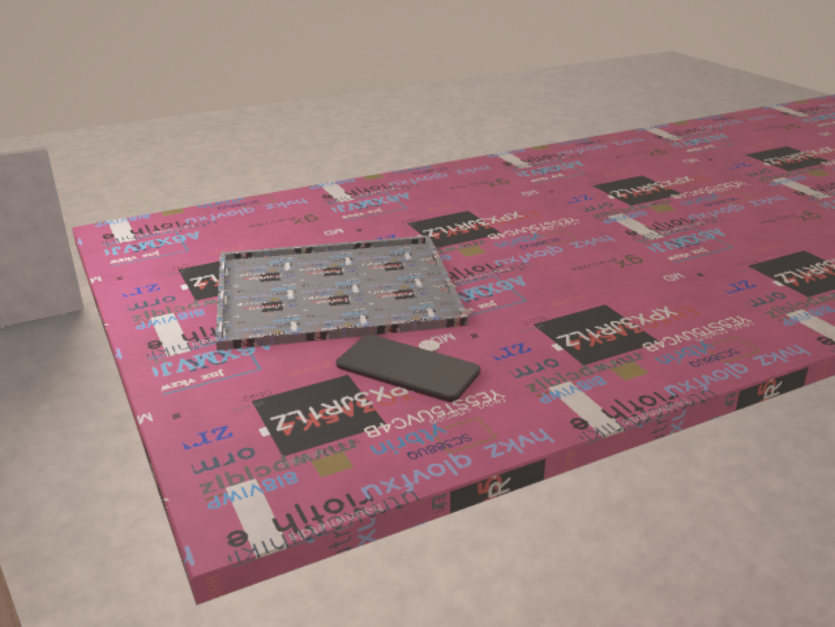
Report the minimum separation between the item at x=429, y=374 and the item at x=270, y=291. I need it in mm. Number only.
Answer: 10
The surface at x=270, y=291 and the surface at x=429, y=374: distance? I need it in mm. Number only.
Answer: 278
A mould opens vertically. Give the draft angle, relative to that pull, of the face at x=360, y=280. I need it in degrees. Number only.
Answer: 90
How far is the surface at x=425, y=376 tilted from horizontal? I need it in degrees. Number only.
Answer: 0
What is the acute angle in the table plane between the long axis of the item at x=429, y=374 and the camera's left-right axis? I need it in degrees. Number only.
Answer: 29
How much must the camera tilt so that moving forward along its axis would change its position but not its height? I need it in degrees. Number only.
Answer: 29
